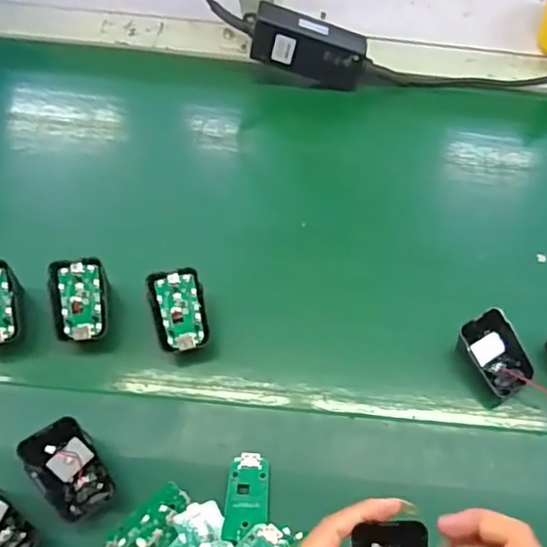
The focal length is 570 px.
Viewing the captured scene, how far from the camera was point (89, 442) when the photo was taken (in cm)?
44.1

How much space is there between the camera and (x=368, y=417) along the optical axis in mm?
444

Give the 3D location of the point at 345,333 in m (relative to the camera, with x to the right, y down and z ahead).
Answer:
(0.097, 0.079, 0.728)

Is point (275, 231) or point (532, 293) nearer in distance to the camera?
point (532, 293)

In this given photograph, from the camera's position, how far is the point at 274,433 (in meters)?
0.444

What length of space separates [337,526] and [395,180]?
1.606 ft

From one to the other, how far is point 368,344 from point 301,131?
0.273m

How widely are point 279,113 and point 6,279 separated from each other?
344mm

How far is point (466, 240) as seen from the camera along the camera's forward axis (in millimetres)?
678

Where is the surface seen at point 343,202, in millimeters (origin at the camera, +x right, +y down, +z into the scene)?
(92, -86, 716)

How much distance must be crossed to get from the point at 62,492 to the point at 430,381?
0.439 meters

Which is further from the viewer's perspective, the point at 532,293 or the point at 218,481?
the point at 532,293

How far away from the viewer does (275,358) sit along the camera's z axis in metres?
0.725

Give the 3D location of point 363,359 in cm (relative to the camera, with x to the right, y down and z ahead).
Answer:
(11.9, 11.3, 72.1)

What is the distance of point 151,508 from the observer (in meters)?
0.424

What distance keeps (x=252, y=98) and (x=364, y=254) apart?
0.223 metres

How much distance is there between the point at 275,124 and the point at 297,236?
13.1 centimetres

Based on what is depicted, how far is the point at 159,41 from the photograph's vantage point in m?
0.711

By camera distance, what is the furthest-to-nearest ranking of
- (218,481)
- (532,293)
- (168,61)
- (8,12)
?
1. (8,12)
2. (168,61)
3. (532,293)
4. (218,481)

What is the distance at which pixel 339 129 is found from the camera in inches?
27.47

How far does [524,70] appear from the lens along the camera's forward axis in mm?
641

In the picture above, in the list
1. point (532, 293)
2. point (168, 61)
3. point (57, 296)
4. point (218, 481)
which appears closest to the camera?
point (218, 481)

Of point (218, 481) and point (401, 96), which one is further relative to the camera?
point (401, 96)
